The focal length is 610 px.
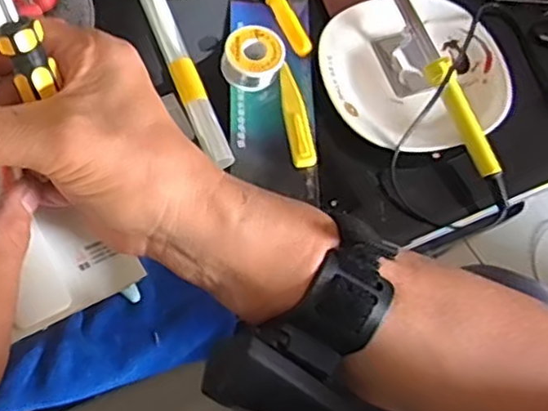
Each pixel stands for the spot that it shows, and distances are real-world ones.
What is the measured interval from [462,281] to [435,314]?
0.023 meters

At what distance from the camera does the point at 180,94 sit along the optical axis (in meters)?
0.558

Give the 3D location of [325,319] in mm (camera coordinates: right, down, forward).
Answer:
(21, 50, 282)

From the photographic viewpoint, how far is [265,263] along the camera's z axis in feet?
0.902

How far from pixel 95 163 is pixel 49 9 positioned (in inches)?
15.00

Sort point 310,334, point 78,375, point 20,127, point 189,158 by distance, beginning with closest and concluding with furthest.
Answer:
point 20,127, point 189,158, point 310,334, point 78,375

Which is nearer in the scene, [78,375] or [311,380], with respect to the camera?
[311,380]

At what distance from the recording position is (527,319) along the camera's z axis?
0.313 metres

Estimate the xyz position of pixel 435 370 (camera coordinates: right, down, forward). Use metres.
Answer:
(0.069, 0.074, 0.296)

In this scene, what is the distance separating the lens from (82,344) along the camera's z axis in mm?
462

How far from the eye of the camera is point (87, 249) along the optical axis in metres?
0.309

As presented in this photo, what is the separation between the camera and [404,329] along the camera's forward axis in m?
0.289

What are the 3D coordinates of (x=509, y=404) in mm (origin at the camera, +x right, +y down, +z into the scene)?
(102, 90, 306)

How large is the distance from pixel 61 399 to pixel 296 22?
15.75 inches

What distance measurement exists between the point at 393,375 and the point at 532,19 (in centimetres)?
48.2

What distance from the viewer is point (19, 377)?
441 millimetres

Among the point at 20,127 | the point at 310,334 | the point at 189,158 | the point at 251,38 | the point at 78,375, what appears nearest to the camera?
the point at 20,127

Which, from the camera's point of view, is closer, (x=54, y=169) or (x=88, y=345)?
(x=54, y=169)

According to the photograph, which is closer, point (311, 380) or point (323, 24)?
point (311, 380)

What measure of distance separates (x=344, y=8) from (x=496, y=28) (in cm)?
15.5

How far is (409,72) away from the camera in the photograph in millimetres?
615

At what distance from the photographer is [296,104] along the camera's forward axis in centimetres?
57.1

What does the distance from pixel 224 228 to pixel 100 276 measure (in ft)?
0.283
